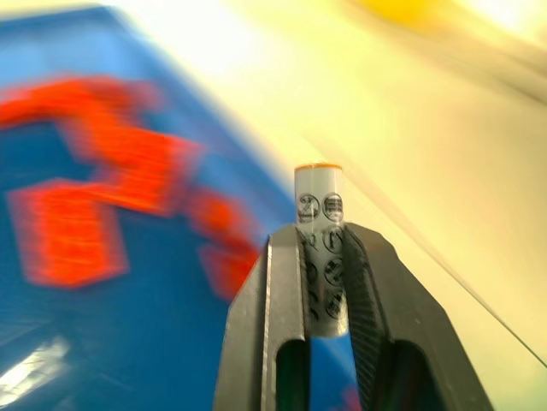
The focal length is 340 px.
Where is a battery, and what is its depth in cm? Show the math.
Position in the image: (318, 180)
Endpoints: (318, 162), (324, 335)
Span in pixels = √((324 − 318)² + (335 − 162)²) = 173 px
True span ≈ 4.7 cm
Distance = focal length × true span / span in pixels = 340 × 4.7 / 173 = 9.2 cm
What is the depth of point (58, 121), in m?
0.230
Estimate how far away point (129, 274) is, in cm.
17.9
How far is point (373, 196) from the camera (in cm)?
25.5
